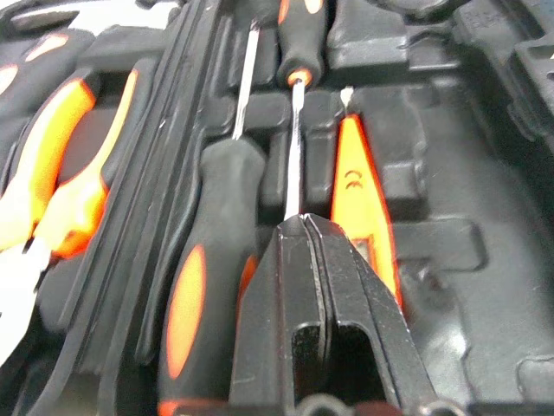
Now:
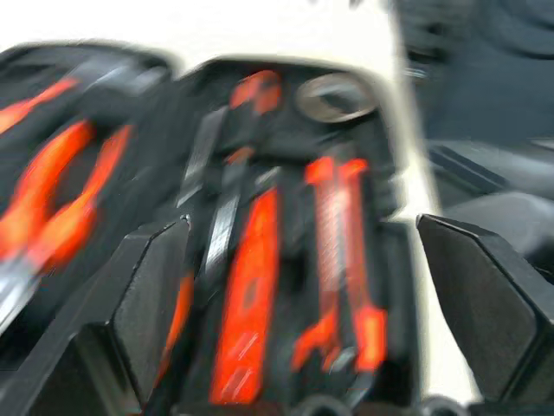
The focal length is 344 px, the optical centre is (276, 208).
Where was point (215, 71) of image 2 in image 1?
out of view
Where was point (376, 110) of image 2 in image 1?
out of view
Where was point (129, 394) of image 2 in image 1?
on the gripper
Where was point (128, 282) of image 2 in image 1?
on the gripper
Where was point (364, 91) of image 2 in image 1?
out of view
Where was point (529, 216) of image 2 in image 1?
out of view
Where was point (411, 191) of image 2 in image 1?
out of view
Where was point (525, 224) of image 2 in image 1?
out of view
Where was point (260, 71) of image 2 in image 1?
out of view
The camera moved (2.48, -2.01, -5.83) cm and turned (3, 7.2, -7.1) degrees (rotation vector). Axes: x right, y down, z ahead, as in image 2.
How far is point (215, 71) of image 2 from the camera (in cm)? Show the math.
Match in image 1: out of view, so can't triangulate
Depth by eye ≈ 26.1 cm
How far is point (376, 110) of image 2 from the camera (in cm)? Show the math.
Match in image 1: out of view, so can't triangulate
Depth by eye ≈ 24.1 cm
